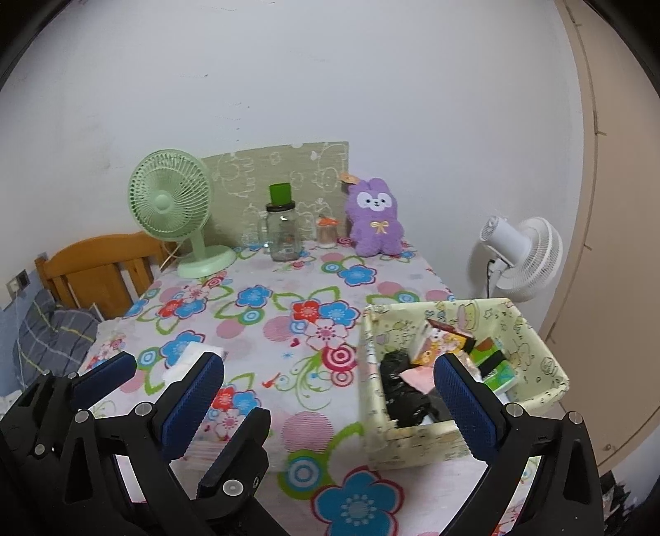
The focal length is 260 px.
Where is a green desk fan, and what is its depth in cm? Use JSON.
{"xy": [170, 186], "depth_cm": 42.6}
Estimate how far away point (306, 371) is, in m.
0.325
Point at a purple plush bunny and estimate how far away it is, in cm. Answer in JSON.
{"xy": [376, 231], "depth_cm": 60.0}
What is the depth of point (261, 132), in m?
0.588
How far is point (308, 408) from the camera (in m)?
0.274
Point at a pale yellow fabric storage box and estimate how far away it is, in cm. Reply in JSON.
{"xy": [388, 326], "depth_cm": 28.3}
